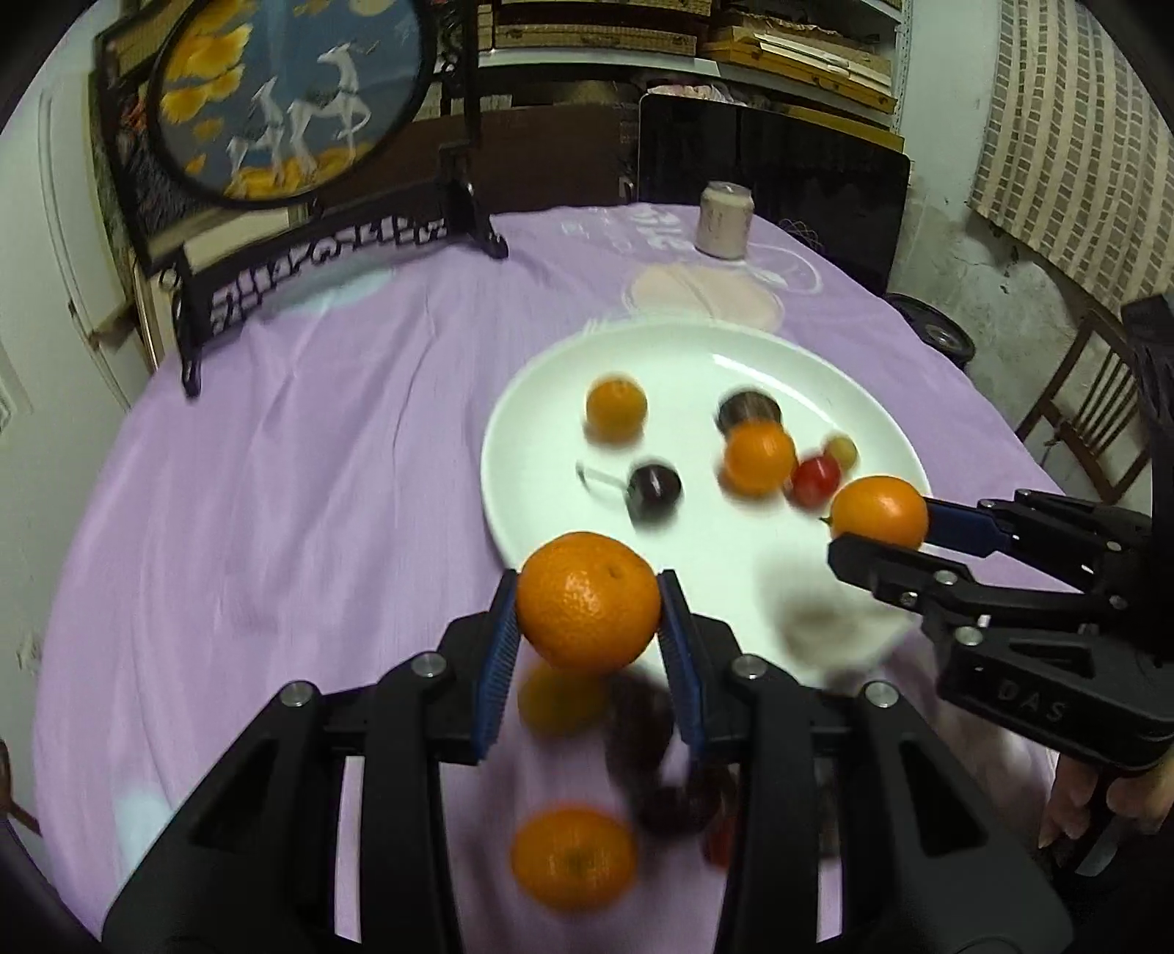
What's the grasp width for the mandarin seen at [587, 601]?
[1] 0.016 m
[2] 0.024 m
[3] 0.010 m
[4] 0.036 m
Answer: [4] 0.036 m
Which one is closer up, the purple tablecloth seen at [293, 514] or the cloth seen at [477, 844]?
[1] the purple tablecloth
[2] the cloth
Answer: [2] the cloth
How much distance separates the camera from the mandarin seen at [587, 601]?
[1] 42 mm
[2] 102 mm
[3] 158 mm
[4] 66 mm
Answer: [2] 102 mm
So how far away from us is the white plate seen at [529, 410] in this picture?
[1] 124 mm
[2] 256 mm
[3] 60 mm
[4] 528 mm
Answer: [2] 256 mm
